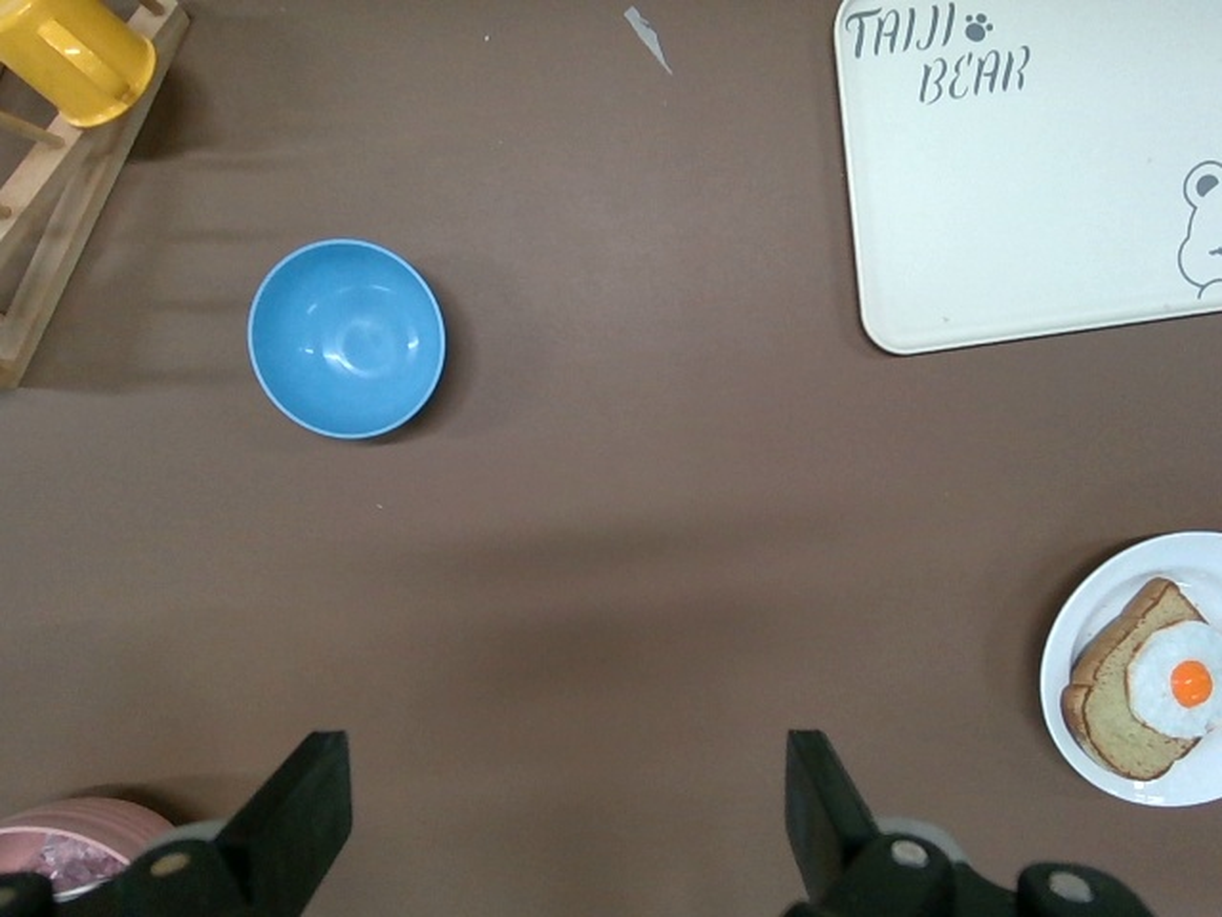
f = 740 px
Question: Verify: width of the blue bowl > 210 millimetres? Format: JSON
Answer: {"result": false}

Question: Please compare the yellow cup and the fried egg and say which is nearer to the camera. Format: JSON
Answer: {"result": "yellow cup"}

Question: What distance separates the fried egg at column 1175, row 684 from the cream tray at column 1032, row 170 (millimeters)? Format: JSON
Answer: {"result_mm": 396}

